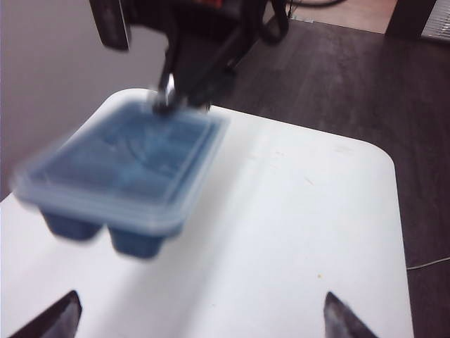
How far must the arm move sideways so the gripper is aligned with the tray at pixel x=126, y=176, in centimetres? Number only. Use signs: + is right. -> -4.5
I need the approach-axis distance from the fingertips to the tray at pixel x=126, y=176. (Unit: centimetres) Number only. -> 7.8
